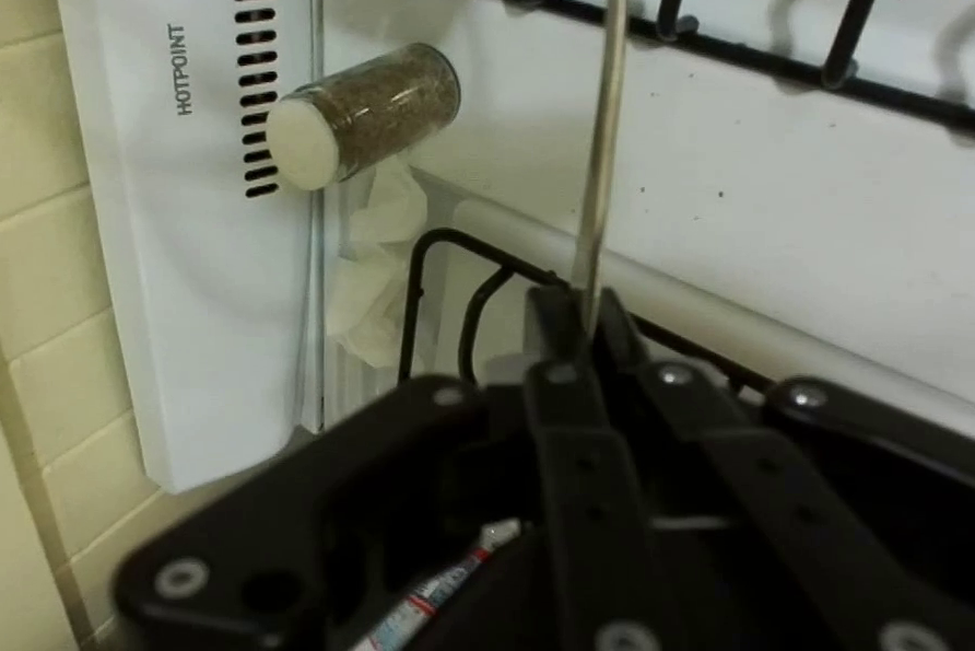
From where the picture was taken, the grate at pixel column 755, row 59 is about 11.7 inches away.
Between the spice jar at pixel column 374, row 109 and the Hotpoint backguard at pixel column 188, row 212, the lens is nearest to the spice jar.
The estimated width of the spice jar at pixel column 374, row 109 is 1.6 inches.
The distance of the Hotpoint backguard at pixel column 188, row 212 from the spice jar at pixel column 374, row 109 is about 5.4 inches.
